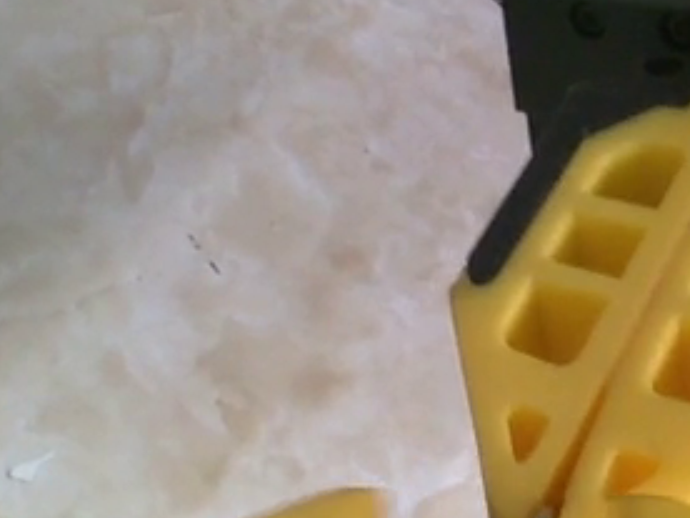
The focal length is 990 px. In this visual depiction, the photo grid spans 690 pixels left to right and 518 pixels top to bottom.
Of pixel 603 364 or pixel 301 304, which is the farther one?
pixel 301 304

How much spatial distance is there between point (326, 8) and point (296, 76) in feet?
0.214

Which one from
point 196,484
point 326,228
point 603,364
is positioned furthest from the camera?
point 326,228

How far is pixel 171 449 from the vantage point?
0.380 m

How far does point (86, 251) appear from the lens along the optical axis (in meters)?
0.406

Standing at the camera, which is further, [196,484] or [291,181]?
[291,181]

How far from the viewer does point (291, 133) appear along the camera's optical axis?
49.4 centimetres

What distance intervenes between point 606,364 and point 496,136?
1.554 ft

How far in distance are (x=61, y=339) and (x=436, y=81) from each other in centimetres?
28.0

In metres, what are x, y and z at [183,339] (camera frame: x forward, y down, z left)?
(0.406, 0.031, 0.062)

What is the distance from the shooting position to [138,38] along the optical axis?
1.570ft

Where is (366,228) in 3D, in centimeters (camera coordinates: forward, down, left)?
(48.4, -1.5, -1.1)

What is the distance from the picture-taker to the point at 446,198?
0.523 m

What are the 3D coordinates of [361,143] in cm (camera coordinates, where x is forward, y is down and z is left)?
(51.5, -6.0, -0.9)

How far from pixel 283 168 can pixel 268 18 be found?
0.100 m

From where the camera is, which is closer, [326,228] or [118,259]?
[118,259]

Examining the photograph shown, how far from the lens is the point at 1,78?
42.9cm

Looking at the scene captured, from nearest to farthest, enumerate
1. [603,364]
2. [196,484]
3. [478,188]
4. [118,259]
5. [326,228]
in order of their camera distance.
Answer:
1. [603,364]
2. [196,484]
3. [118,259]
4. [326,228]
5. [478,188]

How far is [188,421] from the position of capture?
0.389 meters

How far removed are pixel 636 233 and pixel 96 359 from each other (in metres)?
0.296

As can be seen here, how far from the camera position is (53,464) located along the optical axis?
0.357 meters

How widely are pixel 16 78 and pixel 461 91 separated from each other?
0.837 feet

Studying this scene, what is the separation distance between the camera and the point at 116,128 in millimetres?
444
